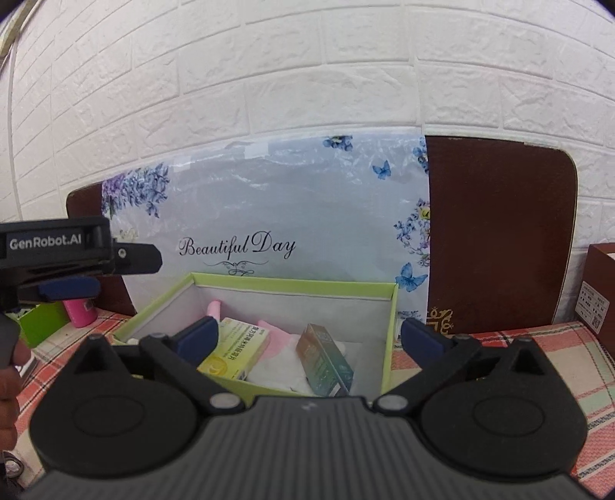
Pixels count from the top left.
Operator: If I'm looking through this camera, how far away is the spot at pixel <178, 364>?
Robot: I'd say 7.0 centimetres.
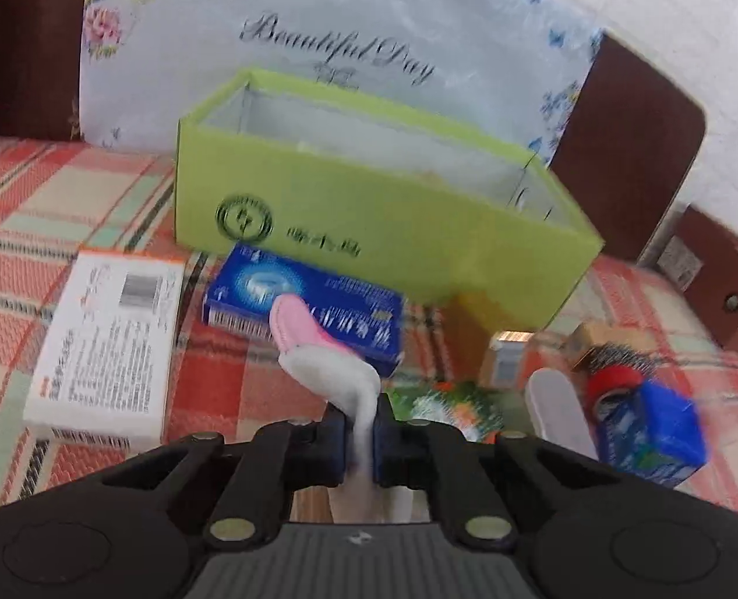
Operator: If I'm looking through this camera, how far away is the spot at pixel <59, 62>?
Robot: I'd say 28.8 centimetres.
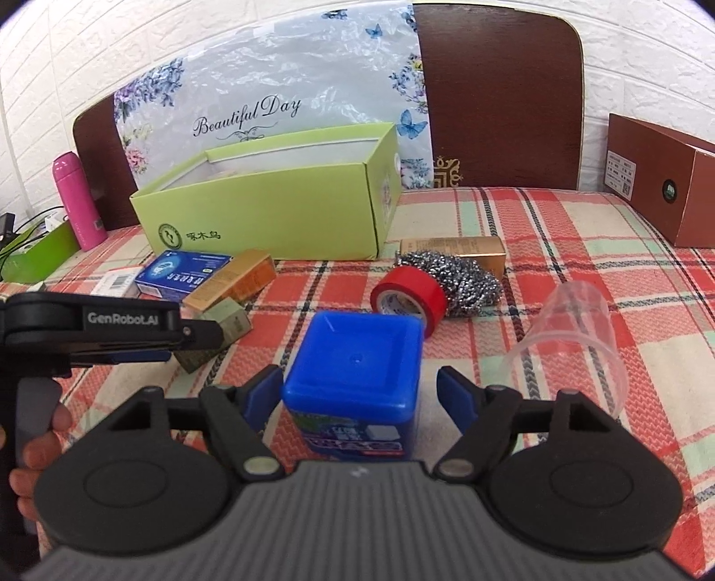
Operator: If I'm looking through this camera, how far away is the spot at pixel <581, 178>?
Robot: I'd say 36.5 centimetres.
